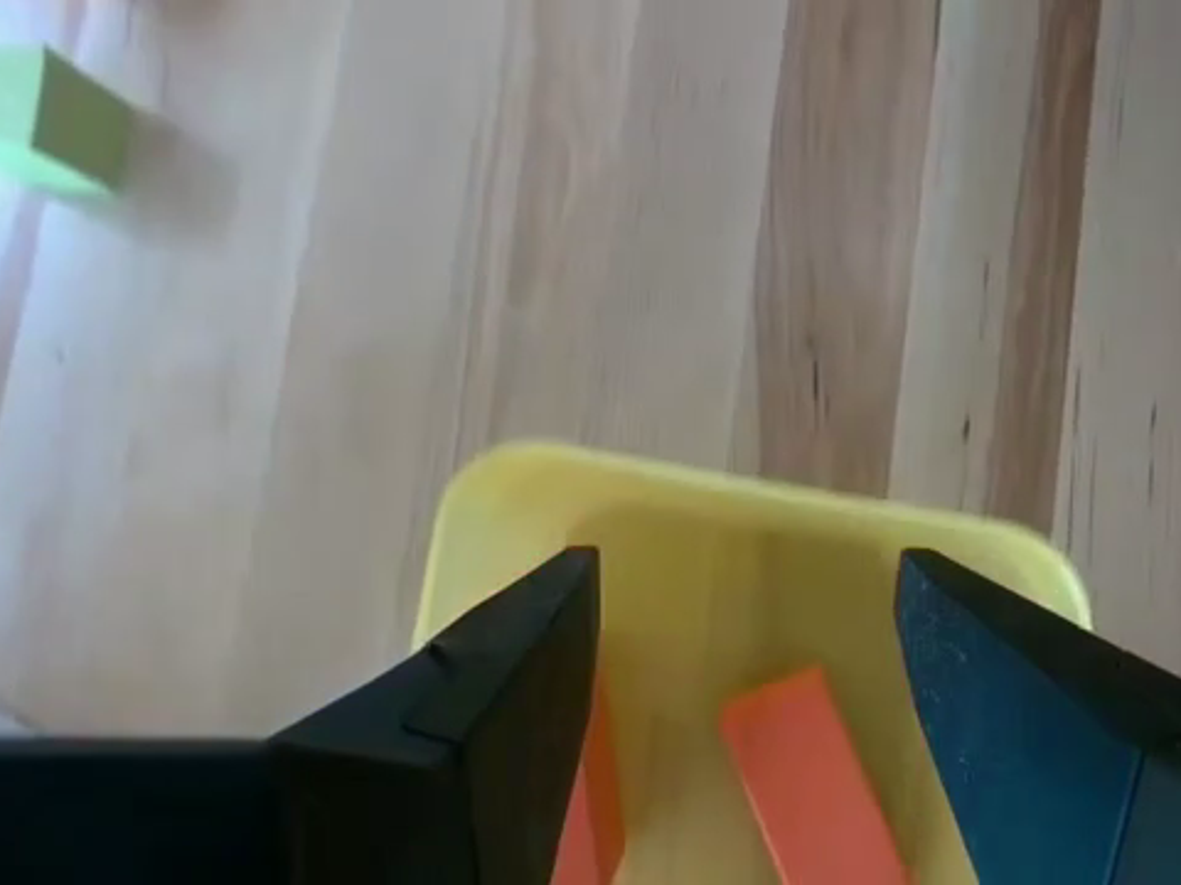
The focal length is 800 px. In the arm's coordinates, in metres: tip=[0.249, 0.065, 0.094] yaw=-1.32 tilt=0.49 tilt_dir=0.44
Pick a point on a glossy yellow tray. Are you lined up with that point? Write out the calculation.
Glossy yellow tray: pixel (746, 561)
Where the gripper would land: (769, 570)
Offset right in the picture ≈ -0.007 m
Offset up in the picture ≈ 0.003 m
Picture right, in the arm's axes = (cos(yaw), sin(yaw)) = (cos(-1.32), sin(-1.32)) = (0.248, -0.969)
Picture up, in the arm's axes = (-sin(yaw), cos(yaw)) = (0.969, 0.248)
Move = offset right * picture right + offset up * picture up = -0.007 * (0.248, -0.969) + 0.003 * (0.969, 0.248) = (0.001, 0.008) m
Target = tip + move = (0.249, 0.065) + (0.001, 0.008) = (0.250, 0.073) m
Length of the move = sqrt(0.001^2 + 0.008^2) = 0.008 m
Lined up (within 0.02 m)? 0.008 < 0.02, so yes
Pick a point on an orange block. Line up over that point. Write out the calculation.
Orange block: pixel (818, 812)
Where the gripper would land: (769, 570)
Offset right in the picture ≈ 0.010 m
Offset up in the picture ≈ -0.056 m
Picture right, in the arm's axes = (cos(yaw), sin(yaw)) = (cos(-1.32), sin(-1.32)) = (0.248, -0.969)
Picture up, in the arm's axes = (-sin(yaw), cos(yaw)) = (0.969, 0.248)
Move = offset right * picture right + offset up * picture up = 0.010 * (0.248, -0.969) + (-0.056) * (0.969, 0.248) = (-0.052, -0.024) m
Target = tip + move = (0.249, 0.065) + (-0.052, -0.024) = (0.197, 0.041) m
Length of the move = sqrt((-0.052)^2 + (-0.024)^2) = 0.057 m
Lined up before moving (within 0.02 m)? 0.057 >= 0.02, so no
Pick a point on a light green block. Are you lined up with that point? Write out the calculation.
Light green block: pixel (35, 121)
Where the gripper would land: (769, 570)
Offset right in the picture ≈ -0.199 m
Offset up in the picture ≈ 0.123 m
Picture right, in the arm's axes = (cos(yaw), sin(yaw)) = (cos(-1.32), sin(-1.32)) = (0.248, -0.969)
Picture up, in the arm's axes = (-sin(yaw), cos(yaw)) = (0.969, 0.248)
Move = offset right * picture right + offset up * picture up = -0.199 * (0.248, -0.969) + 0.123 * (0.969, 0.248) = (0.070, 0.223) m
Target = tip + move = (0.249, 0.065) + (0.070, 0.223) = (0.319, 0.288) m
Length of the move = sqrt(0.070^2 + 0.223^2) = 0.234 m
Lined up (within 0.02 m)? 0.234 >= 0.02, so no
